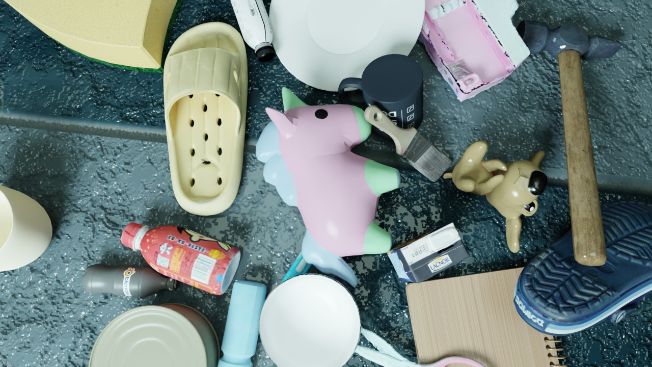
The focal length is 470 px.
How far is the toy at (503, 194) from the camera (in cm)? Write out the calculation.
Edge pixels: (445, 173), (517, 252)
Physical size across the view ≈ 12.7 cm
Apparent size = √((517 − 445)² + (252 − 173)²) = 107 px
Depth = focal length × physical size ÷ apparent size = 470 × 12.7 ÷ 107 = 55.8 cm
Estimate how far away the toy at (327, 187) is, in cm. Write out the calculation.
Edge pixels: (273, 108), (355, 286)
Physical size across the view ≈ 23.1 cm
Apparent size = √((355 − 273)² + (286 − 108)²) = 196 px
Depth = focal length × physical size ÷ apparent size = 470 × 23.1 ÷ 196 = 55.4 cm
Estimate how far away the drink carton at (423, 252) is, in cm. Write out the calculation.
Edge pixels: (395, 271), (461, 240)
Physical size across the view ≈ 8.1 cm
Apparent size = √((461 − 395)² + (271 − 240)²) = 73 px
Depth = focal length × physical size ÷ apparent size = 470 × 8.1 ÷ 73 = 52.2 cm
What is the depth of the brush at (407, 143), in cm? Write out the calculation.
Edge pixels: (366, 107), (443, 173)
Physical size across the view ≈ 12.1 cm
Apparent size = √((443 − 366)² + (173 − 107)²) = 101 px
Depth = focal length × physical size ÷ apparent size = 470 × 12.1 ÷ 101 = 56.3 cm
